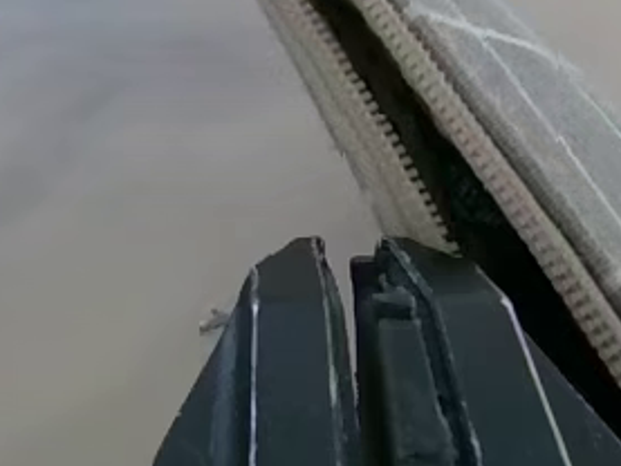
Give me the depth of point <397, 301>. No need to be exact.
8 centimeters
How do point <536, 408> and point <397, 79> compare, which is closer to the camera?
Point <536, 408>
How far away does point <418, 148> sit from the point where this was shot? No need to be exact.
10 centimeters
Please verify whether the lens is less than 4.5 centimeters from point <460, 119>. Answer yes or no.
No
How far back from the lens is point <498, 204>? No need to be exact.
10 centimeters
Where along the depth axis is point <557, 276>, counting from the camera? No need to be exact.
9 centimeters
